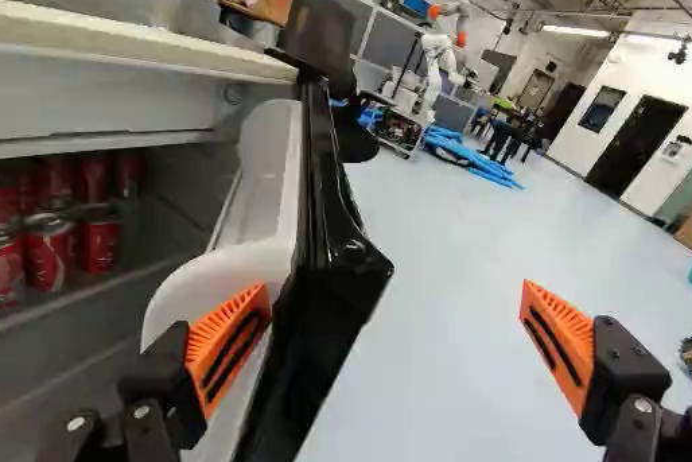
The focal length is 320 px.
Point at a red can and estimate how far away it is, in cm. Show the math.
Location: (49, 239)
Opposite edges: (49, 213), (49, 291)
Size in the image = 291 - 213 = 78 px
True size: about 11.3 cm
Depth = focal length * true size / size in the image = 320 * 11.3 / 78 = 46.4 cm
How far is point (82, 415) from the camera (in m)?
0.097
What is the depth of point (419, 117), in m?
3.205
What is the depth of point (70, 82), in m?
0.338
